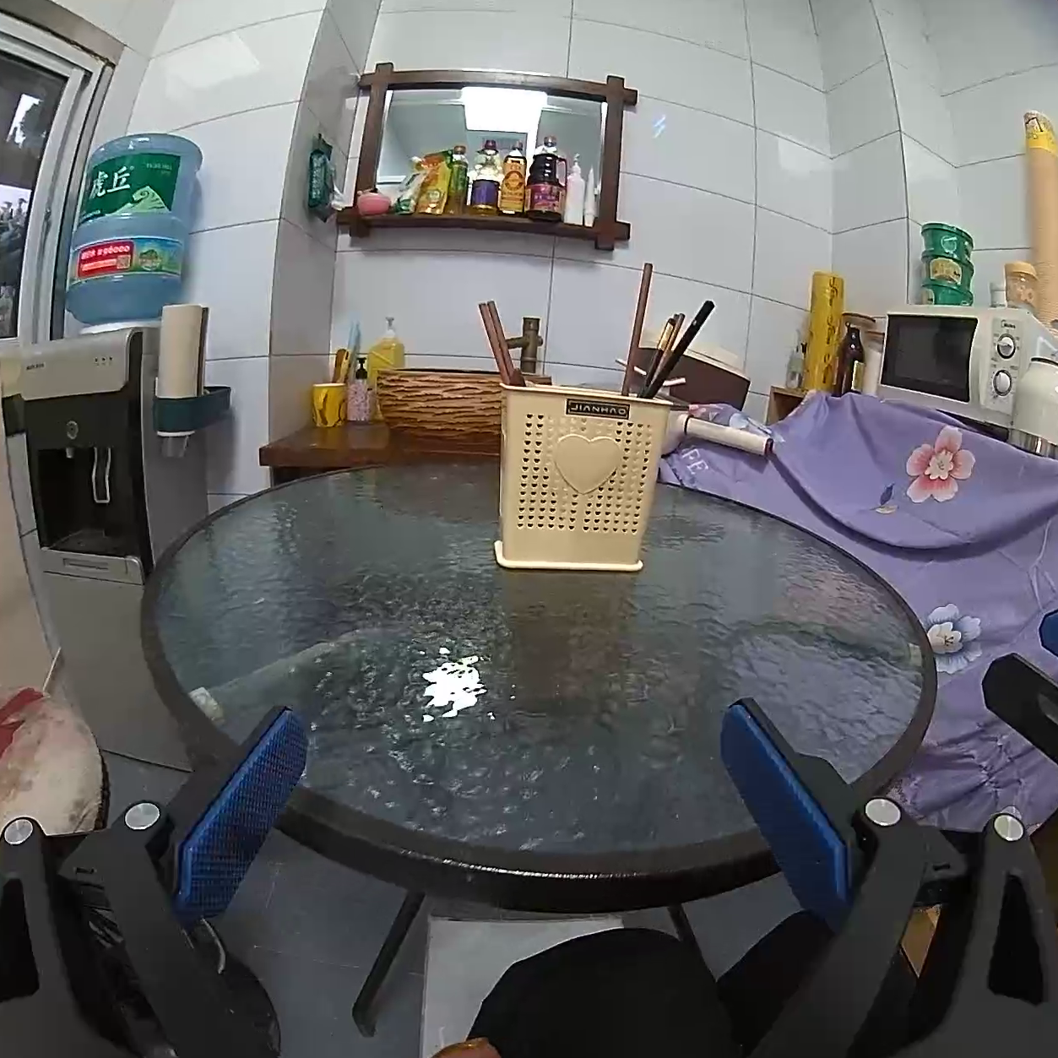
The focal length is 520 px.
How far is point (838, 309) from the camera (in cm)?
111.4
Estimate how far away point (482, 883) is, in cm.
17.3
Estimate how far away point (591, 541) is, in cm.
45.6
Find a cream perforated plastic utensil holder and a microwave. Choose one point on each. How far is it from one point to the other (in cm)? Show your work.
Cream perforated plastic utensil holder: pixel (579, 452), depth ≈ 42.0 cm
Microwave: pixel (935, 360), depth ≈ 79.8 cm
Offset in the image plane ≈ 94.1 cm
Depth offset = 79.8 − 42.0 = 37.8 cm
Distance = √(offset in the image plane² + depth offset²) = √(94.1² + 37.8²) = 101.4 cm
